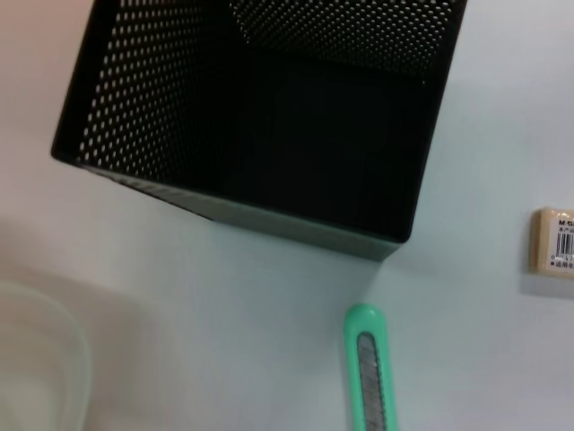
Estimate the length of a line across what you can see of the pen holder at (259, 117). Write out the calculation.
True size: about 7.5 cm
Edge pixels: (80, 47), (432, 133)
Size in pixels = sqrt((432 - 80)^2 + (133 - 47)^2) = 362 px
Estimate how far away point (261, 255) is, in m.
0.216
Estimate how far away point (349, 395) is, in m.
0.204
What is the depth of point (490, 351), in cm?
19.9
